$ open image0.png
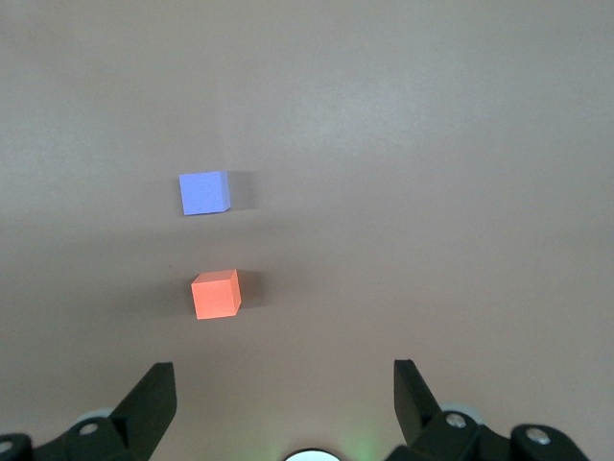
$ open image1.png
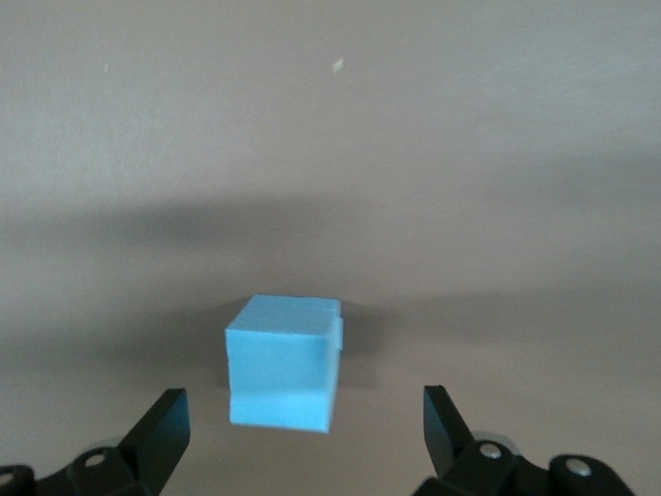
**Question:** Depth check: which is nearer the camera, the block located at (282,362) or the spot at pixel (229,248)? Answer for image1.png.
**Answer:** the block located at (282,362)

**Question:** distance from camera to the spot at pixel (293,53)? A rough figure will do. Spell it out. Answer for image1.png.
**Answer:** two hundred forty millimetres

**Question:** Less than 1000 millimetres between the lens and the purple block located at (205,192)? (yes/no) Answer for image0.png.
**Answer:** yes

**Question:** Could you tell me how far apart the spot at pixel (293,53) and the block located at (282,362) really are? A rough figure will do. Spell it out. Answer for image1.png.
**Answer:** one hundred eighty-one millimetres

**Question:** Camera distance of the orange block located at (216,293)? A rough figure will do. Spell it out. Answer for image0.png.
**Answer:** five hundred seventy-seven millimetres

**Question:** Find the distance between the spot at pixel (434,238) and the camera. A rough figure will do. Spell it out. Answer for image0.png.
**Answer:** six hundred twenty-seven millimetres

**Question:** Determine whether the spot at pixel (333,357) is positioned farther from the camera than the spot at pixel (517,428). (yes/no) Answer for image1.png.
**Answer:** no

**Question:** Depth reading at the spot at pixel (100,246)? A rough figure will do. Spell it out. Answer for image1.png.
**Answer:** two hundred seventy-six millimetres

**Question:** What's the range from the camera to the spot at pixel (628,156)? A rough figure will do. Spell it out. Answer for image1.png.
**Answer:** two hundred thirty-three millimetres

